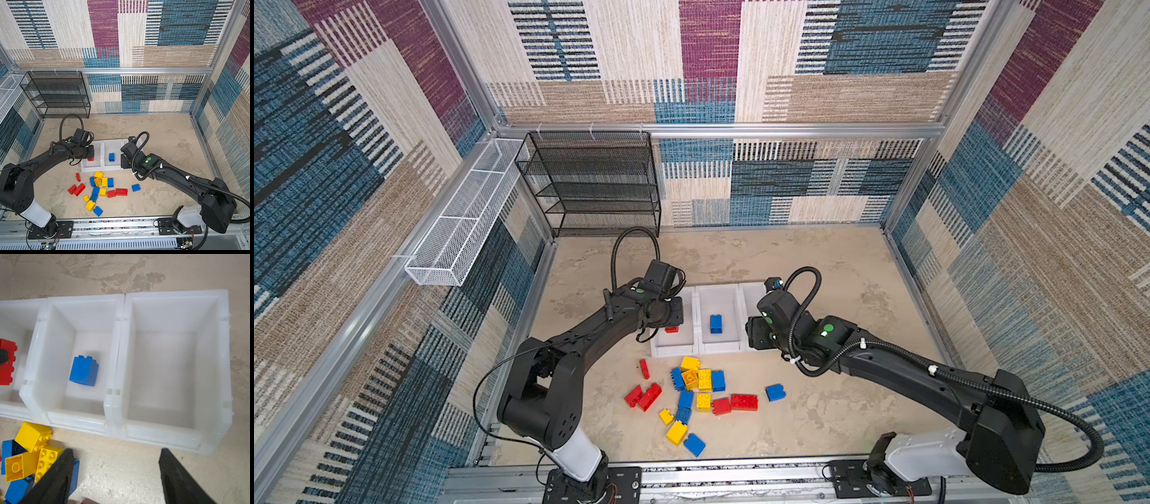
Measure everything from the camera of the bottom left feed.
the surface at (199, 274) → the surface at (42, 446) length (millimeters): 398
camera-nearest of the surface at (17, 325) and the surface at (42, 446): surface at (42, 446)
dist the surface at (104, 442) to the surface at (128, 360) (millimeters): 134
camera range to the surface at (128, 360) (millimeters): 188
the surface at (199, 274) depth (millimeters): 266
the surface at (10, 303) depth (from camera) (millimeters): 222
